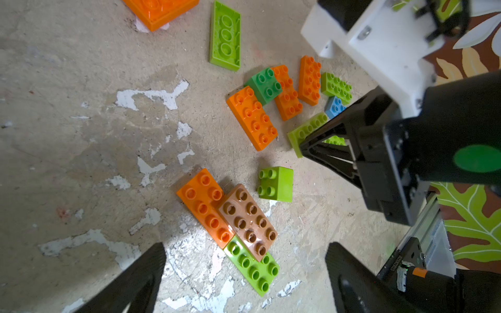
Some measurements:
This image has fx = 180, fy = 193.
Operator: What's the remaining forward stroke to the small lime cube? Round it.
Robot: approx. 8 cm
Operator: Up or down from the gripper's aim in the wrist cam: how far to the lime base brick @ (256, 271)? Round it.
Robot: 8 cm down
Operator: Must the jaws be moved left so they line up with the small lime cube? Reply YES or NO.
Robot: NO
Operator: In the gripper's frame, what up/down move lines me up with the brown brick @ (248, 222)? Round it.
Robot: 4 cm down
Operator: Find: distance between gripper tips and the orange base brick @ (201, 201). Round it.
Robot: approx. 7 cm
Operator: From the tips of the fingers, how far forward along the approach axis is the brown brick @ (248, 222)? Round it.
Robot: approx. 6 cm
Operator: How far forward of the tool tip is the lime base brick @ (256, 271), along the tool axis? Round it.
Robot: approx. 4 cm
